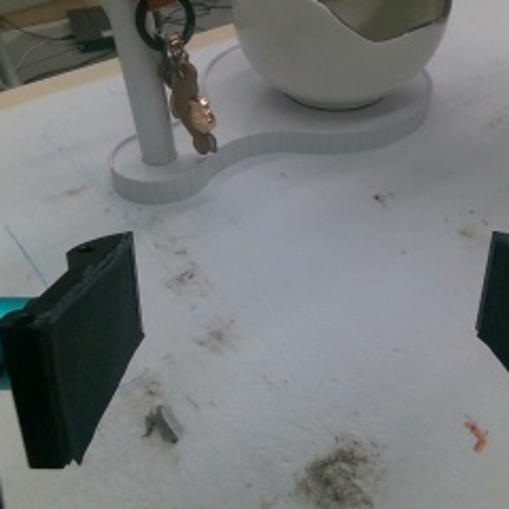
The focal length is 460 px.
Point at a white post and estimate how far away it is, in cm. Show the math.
Location: (138, 58)
Edge pixels: (125, 85), (158, 76)
Size in pixels = sqrt((158 - 125)**2 + (85 - 76)**2) = 34 px
Actual size ~ 1.8 cm
Depth = focal length * actual size / size in pixels = 460 * 1.8 / 34 = 24.4 cm
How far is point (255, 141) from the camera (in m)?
0.291
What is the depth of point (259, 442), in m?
0.166
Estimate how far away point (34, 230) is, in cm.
24.6
